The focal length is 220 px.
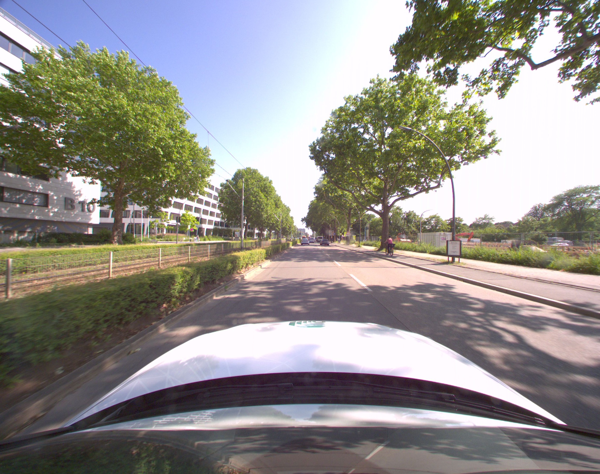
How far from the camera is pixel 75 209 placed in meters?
31.9

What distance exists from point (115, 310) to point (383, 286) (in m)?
6.60

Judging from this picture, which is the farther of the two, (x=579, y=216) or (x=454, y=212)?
(x=579, y=216)

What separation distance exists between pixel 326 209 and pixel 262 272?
5964 cm

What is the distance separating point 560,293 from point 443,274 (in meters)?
3.94

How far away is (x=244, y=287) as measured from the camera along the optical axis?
7284 mm

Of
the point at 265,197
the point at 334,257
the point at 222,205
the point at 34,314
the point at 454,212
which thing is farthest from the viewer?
the point at 265,197

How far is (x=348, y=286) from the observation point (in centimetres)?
712

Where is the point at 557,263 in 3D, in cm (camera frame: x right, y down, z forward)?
(1224, 134, 1082)

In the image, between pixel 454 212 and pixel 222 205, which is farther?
pixel 222 205

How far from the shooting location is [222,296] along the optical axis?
6.14 meters

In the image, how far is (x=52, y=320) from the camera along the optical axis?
2397 mm

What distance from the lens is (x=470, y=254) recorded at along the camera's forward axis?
16.5m

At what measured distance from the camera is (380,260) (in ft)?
55.9

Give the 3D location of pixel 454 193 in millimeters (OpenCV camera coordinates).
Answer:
(9028, -2498, 13503)

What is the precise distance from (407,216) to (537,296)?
7542 cm

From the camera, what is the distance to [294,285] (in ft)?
24.2

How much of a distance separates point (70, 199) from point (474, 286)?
1788 inches

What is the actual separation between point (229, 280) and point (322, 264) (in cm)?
648

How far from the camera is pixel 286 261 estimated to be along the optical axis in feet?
49.6

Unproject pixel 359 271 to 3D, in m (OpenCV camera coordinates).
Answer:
(2.61, 1.67, 10.65)

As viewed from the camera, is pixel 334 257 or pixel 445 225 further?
pixel 445 225

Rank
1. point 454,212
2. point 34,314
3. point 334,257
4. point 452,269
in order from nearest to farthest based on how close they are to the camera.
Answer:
point 34,314
point 452,269
point 454,212
point 334,257
